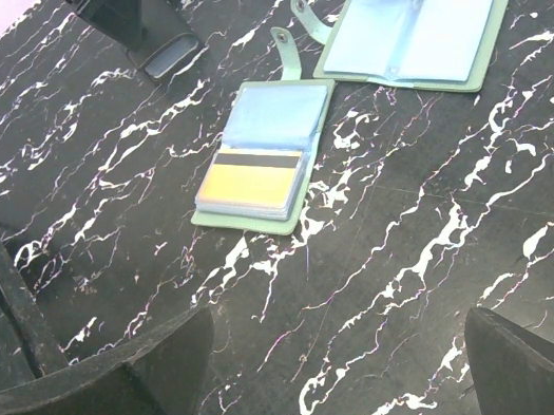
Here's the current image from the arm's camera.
Q1. Which side of the fingers is the grey-green strap at 319,31 on, and how far over, in millimeters? Positive means right.
A1. -18

Q2. How far past the fingertips, in the pointing direction, is the grey-green strap at 319,31, in millimeters?
A2. 386

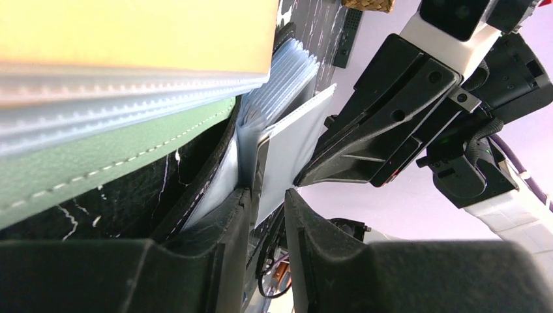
Q3. Which side of the fingers is the grey-green strap on, and how far over, in millimeters? Count right as positive.
A3. -36

